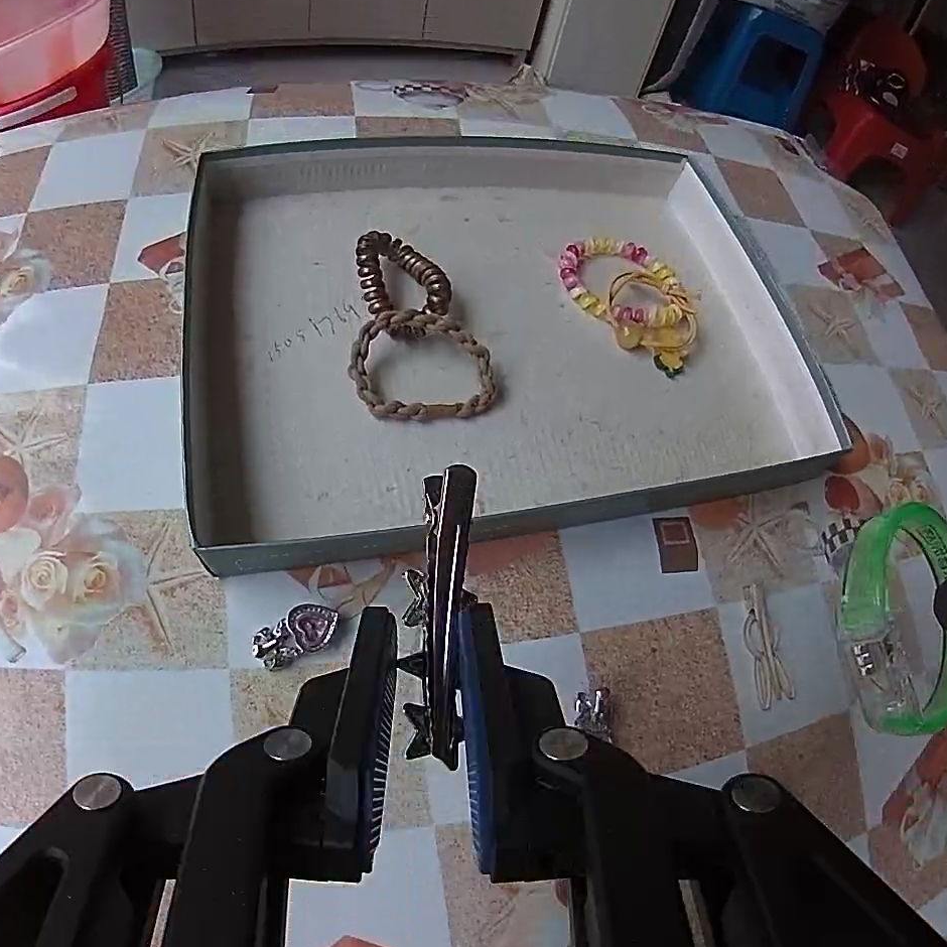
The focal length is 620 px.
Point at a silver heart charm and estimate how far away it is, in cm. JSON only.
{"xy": [297, 633], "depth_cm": 21.5}
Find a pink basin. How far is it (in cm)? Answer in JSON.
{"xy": [20, 38], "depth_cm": 60.9}
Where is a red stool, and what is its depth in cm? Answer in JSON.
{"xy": [876, 119], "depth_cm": 120.9}
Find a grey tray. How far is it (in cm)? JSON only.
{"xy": [262, 552], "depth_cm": 20.3}
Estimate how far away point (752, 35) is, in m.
1.186
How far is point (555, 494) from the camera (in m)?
0.255
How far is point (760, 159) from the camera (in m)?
0.411
